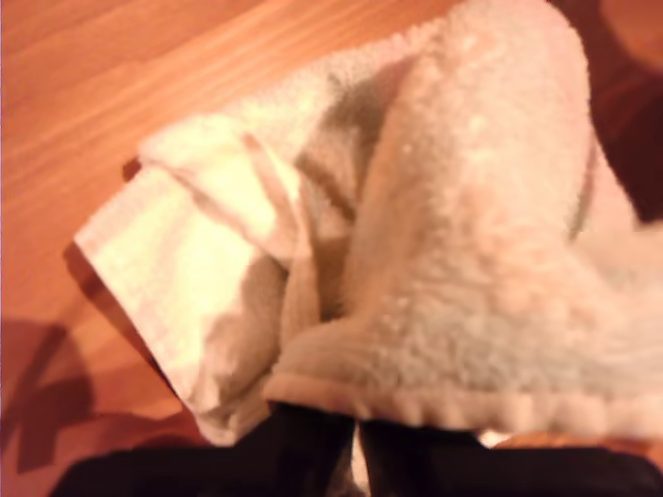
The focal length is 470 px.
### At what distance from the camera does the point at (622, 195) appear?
It's 184 millimetres away.

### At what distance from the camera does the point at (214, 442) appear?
It's 121 millimetres away.

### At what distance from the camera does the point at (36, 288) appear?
It's 113 millimetres away.

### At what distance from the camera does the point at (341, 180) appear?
It's 136 millimetres away.

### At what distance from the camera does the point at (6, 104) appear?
It's 113 millimetres away.

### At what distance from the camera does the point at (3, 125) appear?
It's 112 millimetres away.

